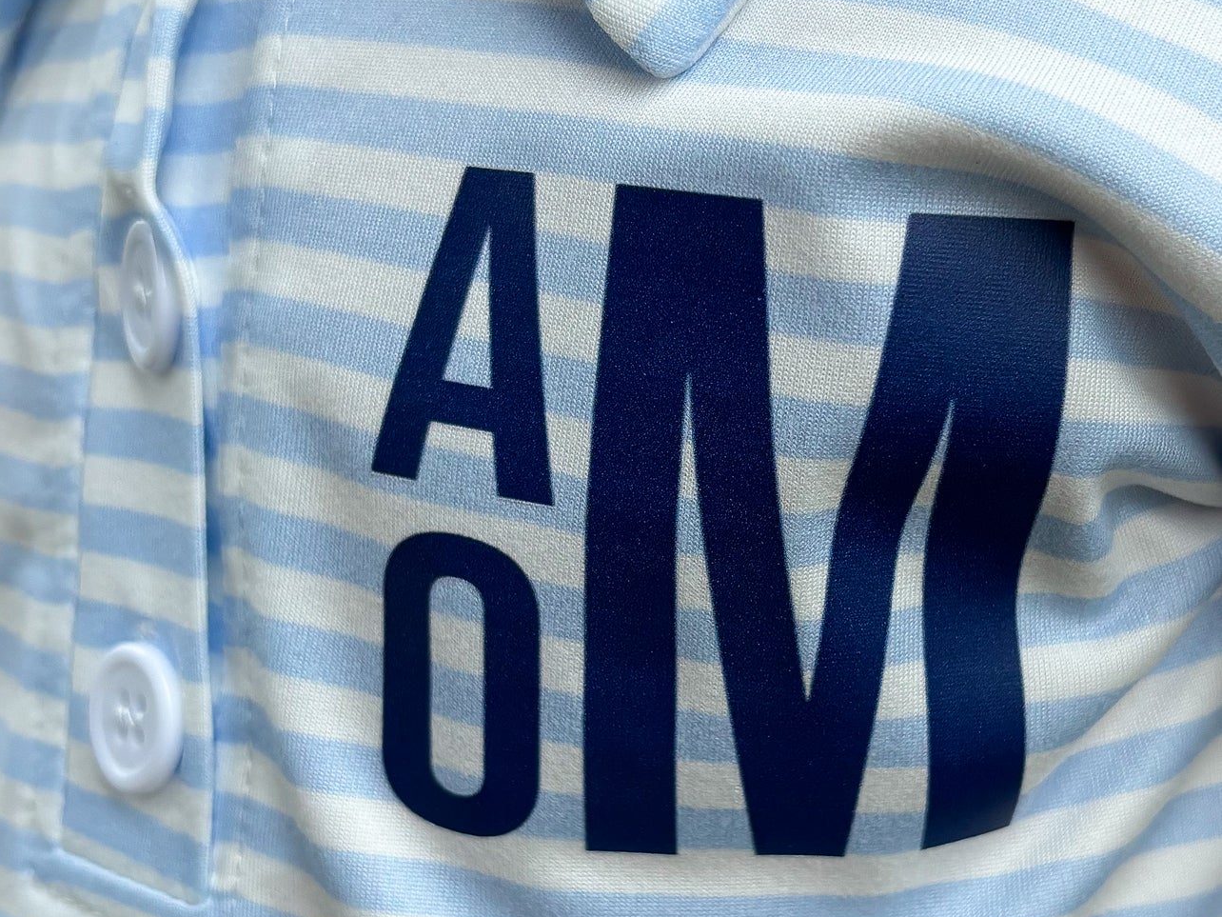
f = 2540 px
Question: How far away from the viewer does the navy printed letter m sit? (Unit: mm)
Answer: 184

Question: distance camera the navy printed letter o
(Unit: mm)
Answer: 191

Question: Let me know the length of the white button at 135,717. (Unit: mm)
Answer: 12

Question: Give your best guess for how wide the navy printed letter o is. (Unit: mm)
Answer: 12

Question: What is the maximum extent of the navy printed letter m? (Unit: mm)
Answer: 47

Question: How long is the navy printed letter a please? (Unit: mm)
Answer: 24

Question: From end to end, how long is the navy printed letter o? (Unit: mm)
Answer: 22

